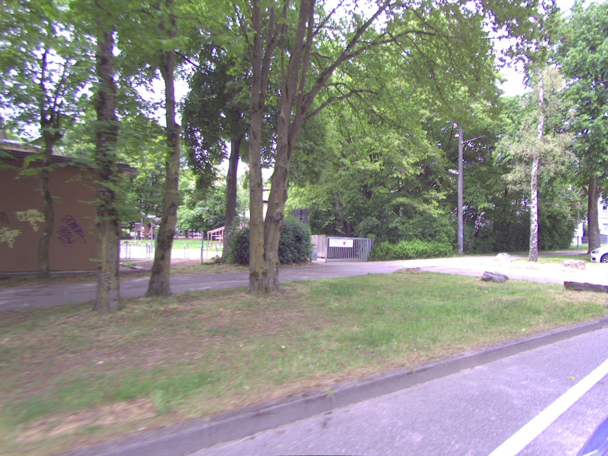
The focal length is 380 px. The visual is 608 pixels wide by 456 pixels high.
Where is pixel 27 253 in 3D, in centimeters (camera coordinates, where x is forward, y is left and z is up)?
(1268, 894, -80)

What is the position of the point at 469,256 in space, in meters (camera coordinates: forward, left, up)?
(21.97, -9.86, -1.61)

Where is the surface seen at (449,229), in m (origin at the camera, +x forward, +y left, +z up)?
(22.46, -8.83, -0.10)

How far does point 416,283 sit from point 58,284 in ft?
31.5

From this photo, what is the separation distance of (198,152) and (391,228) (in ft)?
43.3

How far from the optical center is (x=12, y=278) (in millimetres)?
11296

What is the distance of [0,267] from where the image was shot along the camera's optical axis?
1228 centimetres

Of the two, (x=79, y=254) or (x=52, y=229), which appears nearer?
(x=52, y=229)

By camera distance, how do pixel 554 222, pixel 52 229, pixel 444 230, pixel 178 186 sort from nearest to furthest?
pixel 178 186, pixel 52 229, pixel 444 230, pixel 554 222

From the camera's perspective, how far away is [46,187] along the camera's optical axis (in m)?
13.0

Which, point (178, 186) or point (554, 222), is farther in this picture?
point (554, 222)

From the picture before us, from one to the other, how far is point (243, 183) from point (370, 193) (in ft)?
31.8

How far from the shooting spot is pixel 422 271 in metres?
12.6

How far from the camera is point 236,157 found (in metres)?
20.6

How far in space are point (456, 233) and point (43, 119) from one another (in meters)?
20.9

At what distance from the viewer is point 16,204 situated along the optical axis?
1252cm

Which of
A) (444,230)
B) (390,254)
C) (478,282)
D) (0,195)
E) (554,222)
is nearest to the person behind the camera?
(478,282)

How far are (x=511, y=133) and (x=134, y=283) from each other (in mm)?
19372

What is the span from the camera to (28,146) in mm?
11699

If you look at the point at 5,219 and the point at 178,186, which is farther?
the point at 5,219

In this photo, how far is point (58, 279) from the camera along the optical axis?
11378mm

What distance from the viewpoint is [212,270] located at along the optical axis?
45.9 ft

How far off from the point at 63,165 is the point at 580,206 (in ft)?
119
